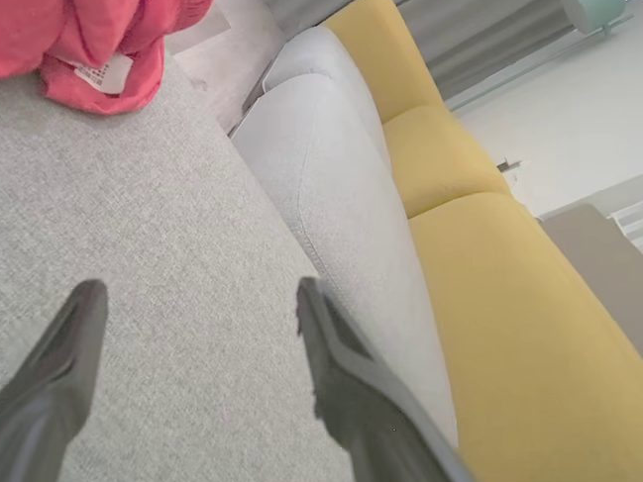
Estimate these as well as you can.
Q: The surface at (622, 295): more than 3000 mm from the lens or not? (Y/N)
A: N
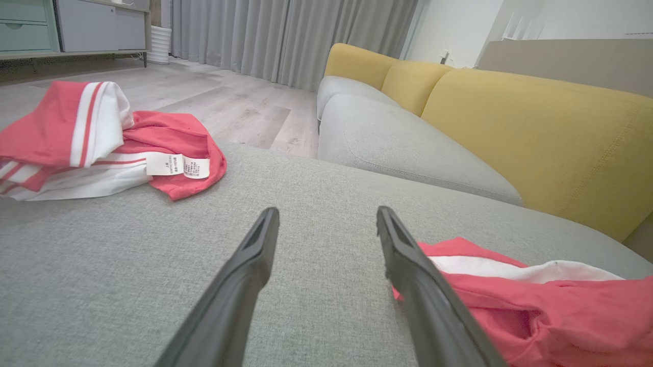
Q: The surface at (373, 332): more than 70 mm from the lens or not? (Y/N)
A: Y
